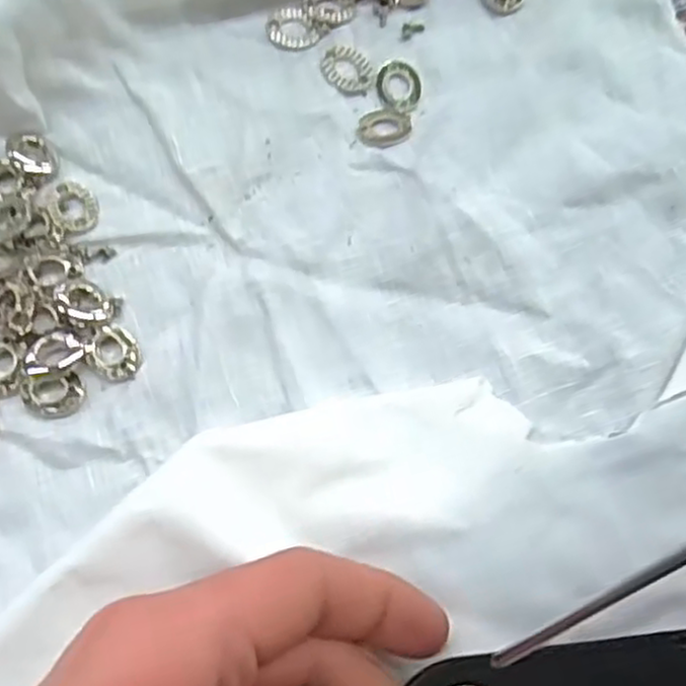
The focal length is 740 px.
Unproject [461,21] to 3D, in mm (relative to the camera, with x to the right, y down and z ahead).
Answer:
(39, -105, 239)

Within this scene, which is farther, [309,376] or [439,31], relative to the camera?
[439,31]

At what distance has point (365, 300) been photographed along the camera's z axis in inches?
8.49

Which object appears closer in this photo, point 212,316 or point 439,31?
point 212,316

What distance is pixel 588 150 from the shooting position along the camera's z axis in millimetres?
224

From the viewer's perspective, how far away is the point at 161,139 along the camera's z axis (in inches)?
8.82

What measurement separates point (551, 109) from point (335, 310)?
9.3cm

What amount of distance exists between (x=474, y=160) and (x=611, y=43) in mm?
61

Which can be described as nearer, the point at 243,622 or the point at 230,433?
the point at 243,622

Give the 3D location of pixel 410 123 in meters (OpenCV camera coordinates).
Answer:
(0.021, -0.068, 0.228)

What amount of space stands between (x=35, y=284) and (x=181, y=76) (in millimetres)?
79

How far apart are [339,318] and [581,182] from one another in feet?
0.28

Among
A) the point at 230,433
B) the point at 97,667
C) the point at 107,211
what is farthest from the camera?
the point at 107,211

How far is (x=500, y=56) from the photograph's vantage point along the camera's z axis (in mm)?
232

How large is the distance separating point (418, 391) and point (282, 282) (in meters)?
0.05

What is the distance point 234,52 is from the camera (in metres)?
0.23

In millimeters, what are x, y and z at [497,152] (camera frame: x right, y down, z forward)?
(47, -58, 225)

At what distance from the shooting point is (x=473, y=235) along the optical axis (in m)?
0.22

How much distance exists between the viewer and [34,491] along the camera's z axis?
0.665ft

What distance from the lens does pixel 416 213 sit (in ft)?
0.71

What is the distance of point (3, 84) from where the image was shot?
8.30 inches

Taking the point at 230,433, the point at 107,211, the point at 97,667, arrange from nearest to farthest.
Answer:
the point at 97,667
the point at 230,433
the point at 107,211

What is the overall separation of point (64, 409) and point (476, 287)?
123mm
